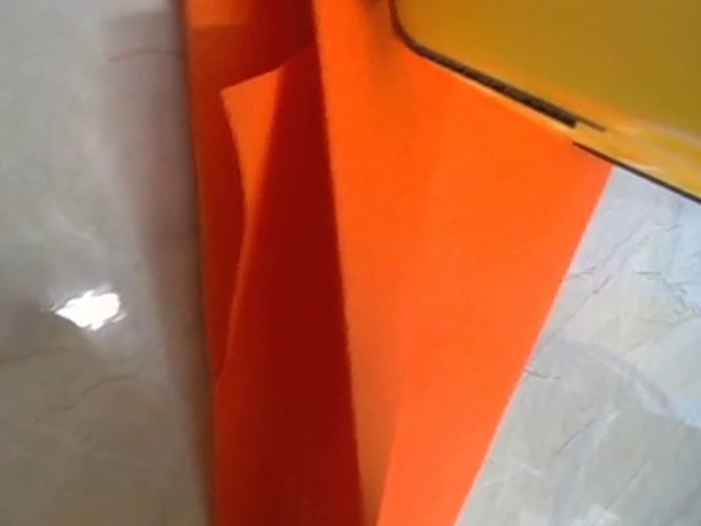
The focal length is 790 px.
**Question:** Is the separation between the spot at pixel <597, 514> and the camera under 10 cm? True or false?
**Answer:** False.

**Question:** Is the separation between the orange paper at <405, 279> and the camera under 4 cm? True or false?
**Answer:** False.

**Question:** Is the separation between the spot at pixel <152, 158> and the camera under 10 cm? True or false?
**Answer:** True.

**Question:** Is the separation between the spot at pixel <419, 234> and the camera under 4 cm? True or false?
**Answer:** False.

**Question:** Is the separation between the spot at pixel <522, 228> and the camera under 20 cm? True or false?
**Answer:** True.

